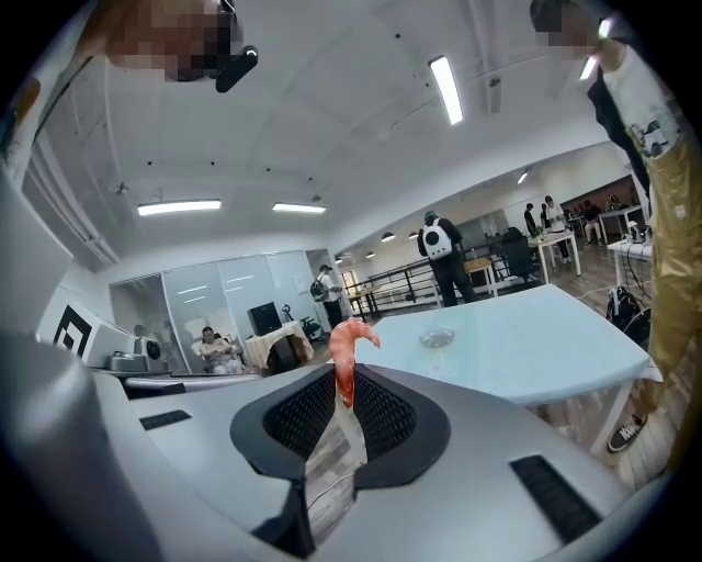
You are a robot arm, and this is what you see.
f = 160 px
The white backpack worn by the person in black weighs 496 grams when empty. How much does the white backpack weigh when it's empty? 496 grams
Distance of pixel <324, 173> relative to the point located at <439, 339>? 3.85 m.
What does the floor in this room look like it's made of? Wood or wood-look planks
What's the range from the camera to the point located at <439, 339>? 0.65 m.
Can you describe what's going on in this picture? A wide-angle view from a gripper shows a pink, shrimp-shaped item at its jaws, with a pale-covered table ahead and several people around a bright indoor room.
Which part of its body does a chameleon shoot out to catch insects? A chameleon shoots out its long, sticky tongue to catch insects.
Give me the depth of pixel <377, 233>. 4.18 m.
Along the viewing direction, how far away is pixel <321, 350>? 3.03 m.
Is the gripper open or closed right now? It looks closed around the item at its tips.
